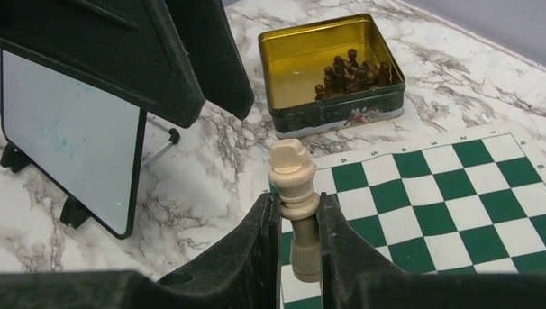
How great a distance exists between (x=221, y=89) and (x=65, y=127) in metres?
0.33

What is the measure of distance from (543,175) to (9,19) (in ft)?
1.54

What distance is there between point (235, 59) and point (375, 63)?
1.364ft

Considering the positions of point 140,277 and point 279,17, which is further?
point 279,17

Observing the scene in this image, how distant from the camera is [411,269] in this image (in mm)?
364

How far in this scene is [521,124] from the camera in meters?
0.45

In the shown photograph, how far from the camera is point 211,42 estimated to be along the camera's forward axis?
0.19 meters

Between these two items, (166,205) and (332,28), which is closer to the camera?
(166,205)

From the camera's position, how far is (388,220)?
40.2cm

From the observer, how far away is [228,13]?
2.407 feet

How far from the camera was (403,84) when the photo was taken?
0.45 metres

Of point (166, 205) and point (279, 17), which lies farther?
point (279, 17)

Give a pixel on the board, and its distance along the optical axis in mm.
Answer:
(471, 204), 394 mm

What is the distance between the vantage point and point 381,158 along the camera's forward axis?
1.487ft

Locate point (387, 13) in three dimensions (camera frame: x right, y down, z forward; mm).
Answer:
(197, -243, 651)

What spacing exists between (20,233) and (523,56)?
27.44 inches

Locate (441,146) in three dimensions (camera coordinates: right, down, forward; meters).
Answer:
(0.203, -0.010, 0.450)

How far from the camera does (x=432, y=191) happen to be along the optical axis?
414mm

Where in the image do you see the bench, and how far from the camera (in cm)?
(507, 51), 53.9 cm
